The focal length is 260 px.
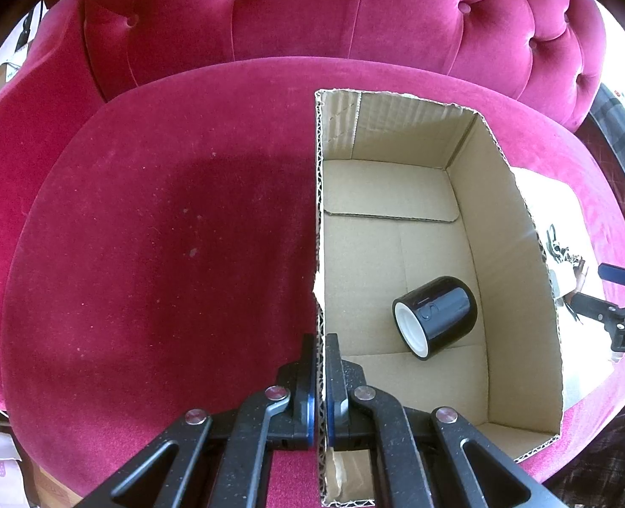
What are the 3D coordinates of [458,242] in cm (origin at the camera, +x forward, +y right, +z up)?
(16.9, 10.6, 1.0)

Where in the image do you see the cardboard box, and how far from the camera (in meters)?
(521, 253), 0.111 meters

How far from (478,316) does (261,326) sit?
0.141m

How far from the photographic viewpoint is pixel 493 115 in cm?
26.7

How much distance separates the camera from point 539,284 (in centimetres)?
9.6

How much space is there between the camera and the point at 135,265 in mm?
159

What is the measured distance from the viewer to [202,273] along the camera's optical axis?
15.8cm

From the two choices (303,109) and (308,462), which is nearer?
(308,462)

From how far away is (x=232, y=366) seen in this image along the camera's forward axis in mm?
134

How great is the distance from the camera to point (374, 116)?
0.156 m

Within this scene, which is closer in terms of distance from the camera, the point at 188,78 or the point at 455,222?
the point at 455,222

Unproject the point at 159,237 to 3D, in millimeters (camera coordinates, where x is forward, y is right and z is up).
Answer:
(169, -113, 14)

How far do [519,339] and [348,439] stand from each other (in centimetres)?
11.5

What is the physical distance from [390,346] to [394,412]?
0.265ft

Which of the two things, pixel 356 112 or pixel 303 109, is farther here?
pixel 303 109

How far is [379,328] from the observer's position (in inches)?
5.71

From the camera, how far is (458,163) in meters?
0.173

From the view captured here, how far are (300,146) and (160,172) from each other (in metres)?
0.127
